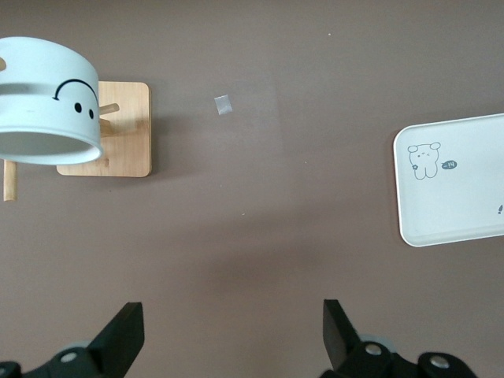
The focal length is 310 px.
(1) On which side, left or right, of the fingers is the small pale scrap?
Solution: Left
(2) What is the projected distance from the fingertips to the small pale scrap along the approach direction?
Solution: 37.8 centimetres
